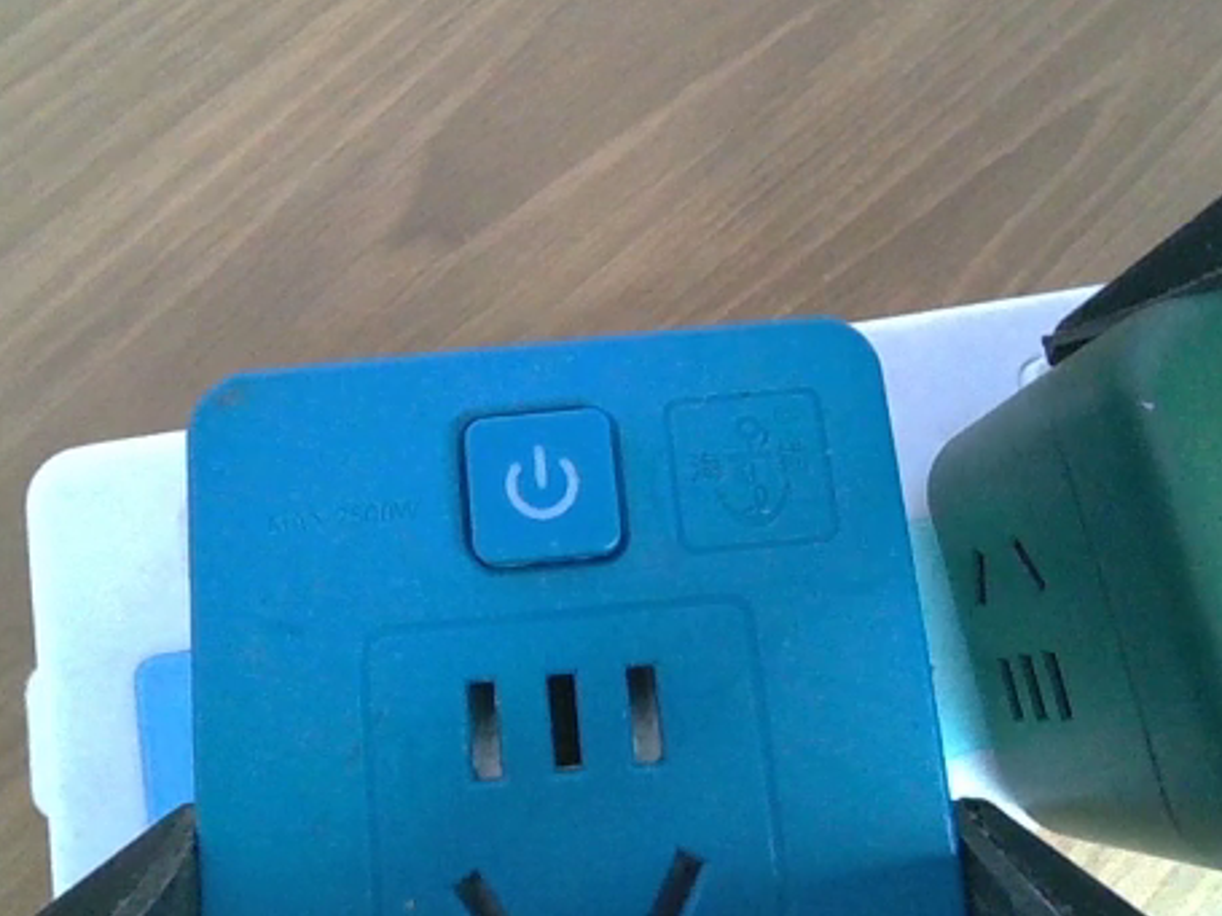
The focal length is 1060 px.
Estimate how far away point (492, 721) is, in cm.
8.4
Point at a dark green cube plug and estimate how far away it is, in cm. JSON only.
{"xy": [1193, 527], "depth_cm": 9.6}
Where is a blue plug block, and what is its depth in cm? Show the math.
Position in the image: (573, 777)
Endpoints: (196, 755), (928, 682)
Size in pixels = sqrt((928 - 196)**2 + (755 - 682)**2) = 736 px
Real size ~ 5.8 cm
Distance = focal length * real size / size in pixels = 1060 * 5.8 / 736 = 8.4 cm
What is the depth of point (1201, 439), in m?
0.10
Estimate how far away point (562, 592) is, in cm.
8.3
